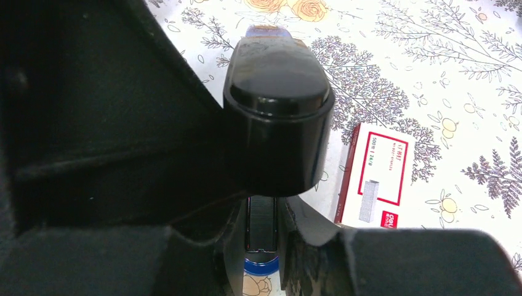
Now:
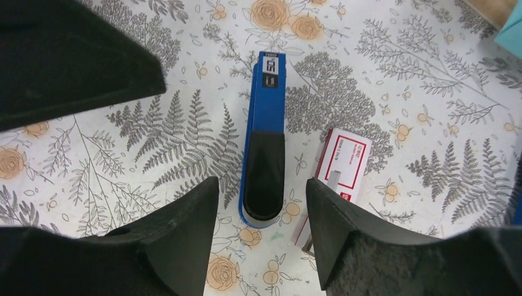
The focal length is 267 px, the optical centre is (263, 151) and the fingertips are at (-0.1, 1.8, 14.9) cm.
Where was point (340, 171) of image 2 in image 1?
[377, 181]
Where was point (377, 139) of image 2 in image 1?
[417, 137]
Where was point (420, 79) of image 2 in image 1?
[458, 63]
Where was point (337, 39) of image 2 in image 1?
[349, 21]
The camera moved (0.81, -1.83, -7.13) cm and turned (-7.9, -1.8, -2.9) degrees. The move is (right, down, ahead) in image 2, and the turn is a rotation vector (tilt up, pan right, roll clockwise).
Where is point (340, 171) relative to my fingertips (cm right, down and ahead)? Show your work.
In image 1: (377, 181)
Lens distortion: small
Without the rotation = (377, 181) rotated by (7.9, 1.8, 2.9) degrees = (385, 150)
Parallax in x = 385 − 340 = 45 px
Pixels from centre = 385 − 263 = 122 px
Depth = (focal length × move right − pixels from centre × move ahead) / parallax = (267 × 0.81 − 122 × (-7.13)) / 45 = (216.27 − (-869.86)) / 45 = 1086.13 / 45 = 24.1 cm
Right of the camera = (x − centre x) × depth / focal length = (340 − 263) × 24.1 / 267 = 7.0 cm
Down from the camera = (y − centre y) × depth / focal length = (171 − 151) × 24.1 / 267 = 1.8 cm
From the fingertips = (right, down, depth) − fingertips = (7.0, 1.8, 24.1) − (-0.1, 1.8, 14.9) = (7.1, 0.0, 9.2) cm
Between the fingers? no
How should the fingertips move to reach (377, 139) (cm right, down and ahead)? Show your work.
In image 1: (417, 137)
Lens distortion: small
Without the rotation = (417, 137) rotated by (7.9, 1.8, 2.9) degrees = (432, 107)
Parallax in x = 432 − 377 = 55 px
Pixels from centre = 432 − 263 = 169 px
Depth = (focal length × move right − pixels from centre × move ahead) / parallax = (267 × 0.81 − 169 × (-7.13)) / 55 = (216.27 − (-1204.97)) / 55 = 1421.24 / 55 = 25.8 cm
Right of the camera = (x − centre x) × depth / focal length = (377 − 263) × 25.8 / 267 = 11.0 cm
Down from the camera = (y − centre y) × depth / focal length = (139 − 151) × 25.8 / 267 = -1.2 cm
From the fingertips = (right, down, depth) − fingertips = (11.0, -1.2, 25.8) − (-0.1, 1.8, 14.9) = (11.1, -3.0, 10.9) cm
Between the fingers? no
